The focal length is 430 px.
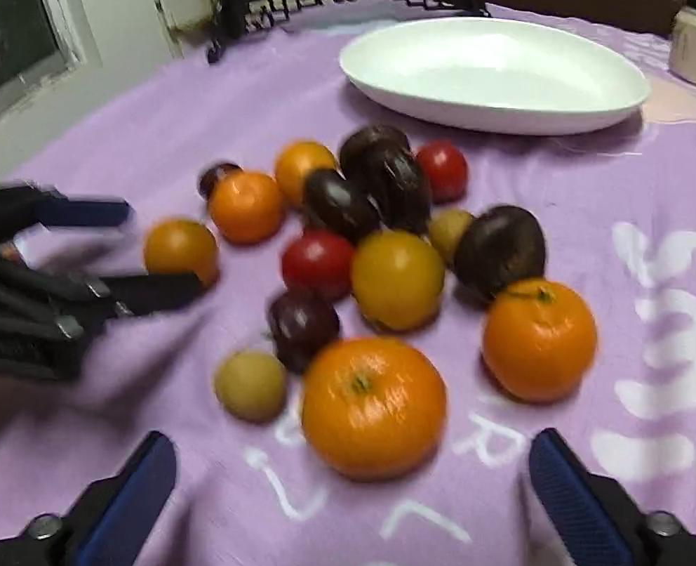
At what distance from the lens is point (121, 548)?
2.79 inches

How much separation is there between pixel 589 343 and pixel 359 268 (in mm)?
86

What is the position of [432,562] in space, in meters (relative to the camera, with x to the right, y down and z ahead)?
(0.025, 0.082, 0.106)

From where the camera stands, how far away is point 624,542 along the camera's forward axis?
0.057 m

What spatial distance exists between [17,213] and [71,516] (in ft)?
0.562

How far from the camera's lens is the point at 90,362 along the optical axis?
6.95 inches

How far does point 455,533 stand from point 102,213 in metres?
0.237

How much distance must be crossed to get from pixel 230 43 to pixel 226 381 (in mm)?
604

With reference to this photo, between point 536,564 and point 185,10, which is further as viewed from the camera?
point 185,10

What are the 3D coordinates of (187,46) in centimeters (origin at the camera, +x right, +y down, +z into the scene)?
(-59.2, -88.3, 135.3)

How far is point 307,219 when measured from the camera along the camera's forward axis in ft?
0.647

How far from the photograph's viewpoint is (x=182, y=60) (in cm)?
58.6

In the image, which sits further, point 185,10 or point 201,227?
point 185,10

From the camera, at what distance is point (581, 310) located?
0.125m

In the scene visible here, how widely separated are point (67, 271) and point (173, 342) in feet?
0.389

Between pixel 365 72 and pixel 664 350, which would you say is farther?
pixel 365 72

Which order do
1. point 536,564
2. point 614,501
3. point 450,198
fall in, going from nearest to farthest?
point 614,501 < point 536,564 < point 450,198

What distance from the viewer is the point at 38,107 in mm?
998

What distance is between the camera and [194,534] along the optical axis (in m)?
0.119

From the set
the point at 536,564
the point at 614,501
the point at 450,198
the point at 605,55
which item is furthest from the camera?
the point at 605,55

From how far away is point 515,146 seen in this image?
25.4 centimetres

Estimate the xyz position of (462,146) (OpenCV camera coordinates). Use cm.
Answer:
(7.2, -8.8, 26.1)

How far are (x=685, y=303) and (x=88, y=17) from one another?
1.570 m
